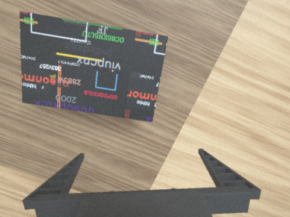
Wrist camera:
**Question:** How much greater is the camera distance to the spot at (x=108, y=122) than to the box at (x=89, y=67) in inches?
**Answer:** 3.0 inches

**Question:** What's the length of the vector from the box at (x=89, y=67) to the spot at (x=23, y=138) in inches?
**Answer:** 6.5 inches

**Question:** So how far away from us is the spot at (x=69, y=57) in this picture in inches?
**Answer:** 7.4 inches

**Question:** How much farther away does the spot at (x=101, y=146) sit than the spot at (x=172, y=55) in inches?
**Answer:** 1.4 inches

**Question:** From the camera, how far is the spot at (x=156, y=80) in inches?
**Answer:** 7.6 inches

